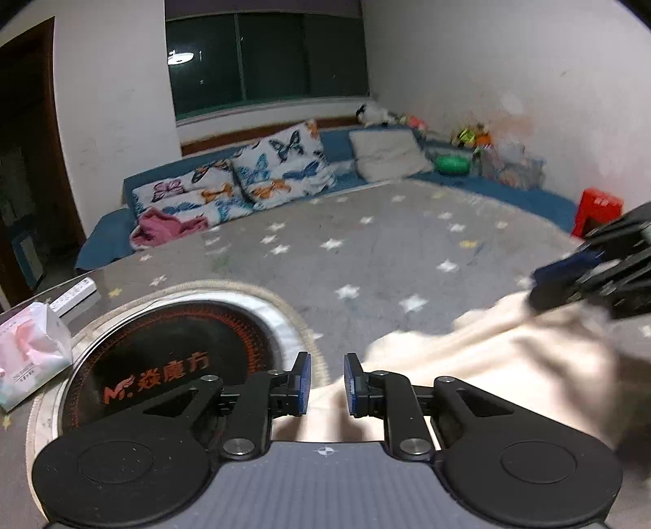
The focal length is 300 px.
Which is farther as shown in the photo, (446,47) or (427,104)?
(427,104)

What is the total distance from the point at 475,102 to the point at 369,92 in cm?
130.3

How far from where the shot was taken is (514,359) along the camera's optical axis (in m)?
0.18

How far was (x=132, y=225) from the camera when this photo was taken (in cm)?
132.4

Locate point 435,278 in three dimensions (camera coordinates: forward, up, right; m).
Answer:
(0.313, 0.009, 0.118)

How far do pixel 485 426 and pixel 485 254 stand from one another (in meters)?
0.34

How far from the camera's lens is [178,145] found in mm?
1583

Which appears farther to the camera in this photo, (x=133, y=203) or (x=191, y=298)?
(x=133, y=203)

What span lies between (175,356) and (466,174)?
218.7 cm

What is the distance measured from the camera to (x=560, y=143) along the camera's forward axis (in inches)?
53.89

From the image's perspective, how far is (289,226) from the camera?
0.48 metres

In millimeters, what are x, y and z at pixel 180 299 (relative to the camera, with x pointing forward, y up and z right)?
(330, -14, -174)

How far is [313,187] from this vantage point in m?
1.81

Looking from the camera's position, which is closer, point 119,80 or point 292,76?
point 119,80

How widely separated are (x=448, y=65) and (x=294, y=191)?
1.71 meters

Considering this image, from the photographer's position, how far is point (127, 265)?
423mm

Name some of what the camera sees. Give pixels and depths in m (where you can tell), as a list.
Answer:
- round dark hotplate (171,358): 0.246 m
- dark window (265,53)
- pink-and-white tissue pack (29,358)
- white remote (75,295): 0.330 m
- plain grey pillow (387,153): 2.030 m
- red box (598,208)

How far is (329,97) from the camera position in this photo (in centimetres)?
251.3
